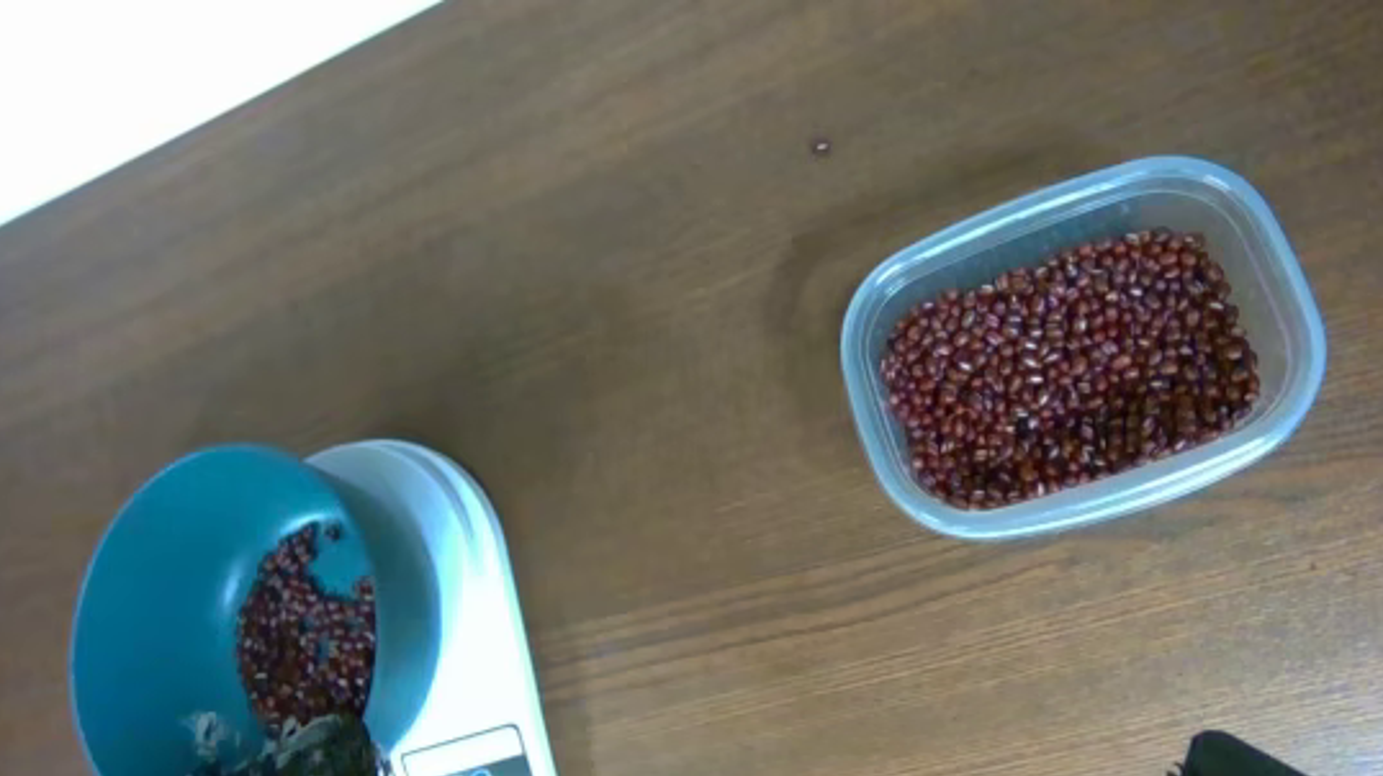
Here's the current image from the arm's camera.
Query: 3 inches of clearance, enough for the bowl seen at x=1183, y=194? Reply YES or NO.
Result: NO
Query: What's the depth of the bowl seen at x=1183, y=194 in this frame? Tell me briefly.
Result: Depth: 11.9 inches.
